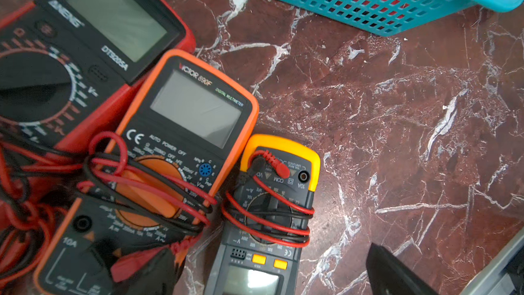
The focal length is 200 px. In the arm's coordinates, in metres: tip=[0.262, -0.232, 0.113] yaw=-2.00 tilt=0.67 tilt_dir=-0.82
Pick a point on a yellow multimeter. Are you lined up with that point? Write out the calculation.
Yellow multimeter: at (265, 226)
Going straight down, the gripper lands at: (250, 225)
Error right in the image ≈ 0.012 m
Error up in the image ≈ -0.001 m
Image right, in the arm's axes = (cos(yaw), sin(yaw)) = (cos(-2.00), sin(-2.00)) = (-0.416, -0.909)
Image up, in the arm's axes = (-sin(yaw), cos(yaw)) = (0.909, -0.416)
Move = error right × image right + error up × image up = 0.012 × (-0.416, -0.909) + (-0.001) × (0.909, -0.416) = (-0.006, -0.010) m
Goal = tip + move = (0.262, -0.232) + (-0.006, -0.010) = (0.256, -0.242) m
Length of the move = √((-0.006)² + (-0.010)²) = 0.012 m
Lined up (within 0.02 m)? 0.012 < 0.02, so yes
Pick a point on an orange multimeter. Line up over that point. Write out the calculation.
Orange multimeter: at (177, 148)
Going straight down, the gripper lands at: (250, 225)
Error right in the image ≈ -0.052 m
Error up in the image ≈ 0.051 m
Image right, in the arm's axes = (cos(yaw), sin(yaw)) = (cos(-2.00), sin(-2.00)) = (-0.416, -0.909)
Image up, in the arm's axes = (-sin(yaw), cos(yaw)) = (0.909, -0.416)
Move = error right × image right + error up × image up = -0.052 × (-0.416, -0.909) + 0.051 × (0.909, -0.416) = (0.068, 0.026) m
Goal = tip + move = (0.262, -0.232) + (0.068, 0.026) = (0.330, -0.206) m
Length of the move = √(0.068² + 0.026²) = 0.073 m
Lined up to begin with (within 0.02 m)? 0.073 ≥ 0.02, so no
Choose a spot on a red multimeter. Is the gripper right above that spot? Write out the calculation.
Red multimeter: at (62, 70)
Going straight down, the gripper lands at: (250, 225)
Error right in the image ≈ -0.127 m
Error up in the image ≈ 0.100 m
Image right, in the arm's axes = (cos(yaw), sin(yaw)) = (cos(-2.00), sin(-2.00)) = (-0.416, -0.909)
Image up, in the arm's axes = (-sin(yaw), cos(yaw)) = (0.909, -0.416)
Move = error right × image right + error up × image up = -0.127 × (-0.416, -0.909) + 0.100 × (0.909, -0.416) = (0.144, 0.074) m
Goal = tip + move = (0.262, -0.232) + (0.144, 0.074) = (0.406, -0.158) m
Length of the move = √(0.144² + 0.074²) = 0.162 m
Lined up (within 0.02 m)? 0.162 ≥ 0.02, so no
